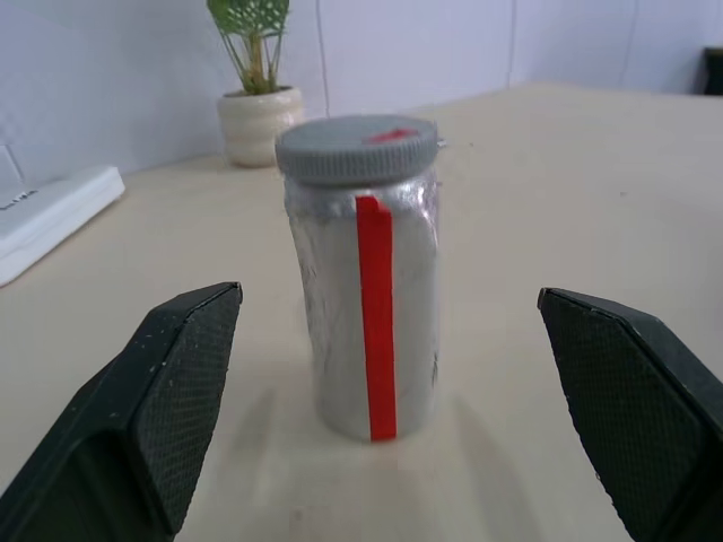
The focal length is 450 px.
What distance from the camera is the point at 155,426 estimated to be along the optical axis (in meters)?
0.061

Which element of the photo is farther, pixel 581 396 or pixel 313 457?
pixel 313 457

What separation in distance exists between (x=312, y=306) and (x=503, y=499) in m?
0.086

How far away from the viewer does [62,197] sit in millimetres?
411

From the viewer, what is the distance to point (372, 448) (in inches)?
6.34

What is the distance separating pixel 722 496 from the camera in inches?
2.23

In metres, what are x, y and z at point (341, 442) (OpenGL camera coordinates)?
(-0.007, -0.064, -0.165)

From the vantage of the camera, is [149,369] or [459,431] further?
[459,431]

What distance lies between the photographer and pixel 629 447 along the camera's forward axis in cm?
7.0

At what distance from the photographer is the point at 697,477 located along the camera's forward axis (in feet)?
0.190

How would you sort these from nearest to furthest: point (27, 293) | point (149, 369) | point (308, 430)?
1. point (149, 369)
2. point (308, 430)
3. point (27, 293)

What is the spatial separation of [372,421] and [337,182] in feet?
0.286

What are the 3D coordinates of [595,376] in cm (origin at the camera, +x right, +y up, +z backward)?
(4.2, -1.9, -7.9)

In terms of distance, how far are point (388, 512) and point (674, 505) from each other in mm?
95

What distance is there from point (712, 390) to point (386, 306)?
85 millimetres

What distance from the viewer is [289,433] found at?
0.170 metres

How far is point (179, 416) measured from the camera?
0.068 metres

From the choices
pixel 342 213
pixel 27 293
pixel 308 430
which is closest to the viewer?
pixel 342 213

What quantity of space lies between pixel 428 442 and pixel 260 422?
0.216ft

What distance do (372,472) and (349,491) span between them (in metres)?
0.010

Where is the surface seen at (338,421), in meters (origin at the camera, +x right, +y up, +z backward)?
(-0.008, -0.056, -0.165)

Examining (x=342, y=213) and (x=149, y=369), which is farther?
(x=342, y=213)

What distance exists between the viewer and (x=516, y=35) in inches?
32.19
